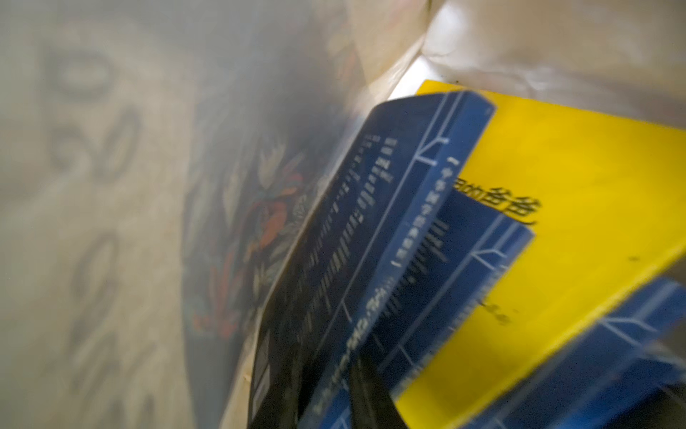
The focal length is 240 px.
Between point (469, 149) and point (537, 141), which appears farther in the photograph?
point (537, 141)

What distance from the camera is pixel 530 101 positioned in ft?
0.371

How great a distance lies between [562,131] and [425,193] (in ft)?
0.243

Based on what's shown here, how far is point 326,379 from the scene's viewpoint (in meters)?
0.082

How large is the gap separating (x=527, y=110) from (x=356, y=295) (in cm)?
11.4

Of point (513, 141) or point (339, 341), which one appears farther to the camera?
point (513, 141)

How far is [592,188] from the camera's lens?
9.0 cm

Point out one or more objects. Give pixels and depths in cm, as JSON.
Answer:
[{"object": "blue book", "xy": [408, 241], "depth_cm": 8.3}, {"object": "yellow book", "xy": [575, 223], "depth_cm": 9.0}]

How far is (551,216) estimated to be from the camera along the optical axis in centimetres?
9.5

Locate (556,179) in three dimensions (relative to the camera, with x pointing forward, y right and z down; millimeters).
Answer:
(98, 92, -14)

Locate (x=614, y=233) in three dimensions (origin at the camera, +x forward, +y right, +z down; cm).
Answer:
(8.3, 9.8, 0.6)

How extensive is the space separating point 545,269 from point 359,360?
0.259 ft

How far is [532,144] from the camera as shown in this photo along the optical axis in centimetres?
10.8

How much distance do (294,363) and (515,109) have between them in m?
0.143

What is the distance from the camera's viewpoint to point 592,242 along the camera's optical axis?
0.284ft

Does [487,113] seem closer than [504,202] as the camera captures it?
Yes

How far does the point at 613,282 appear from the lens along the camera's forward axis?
3.21 inches

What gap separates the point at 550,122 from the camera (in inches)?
4.17
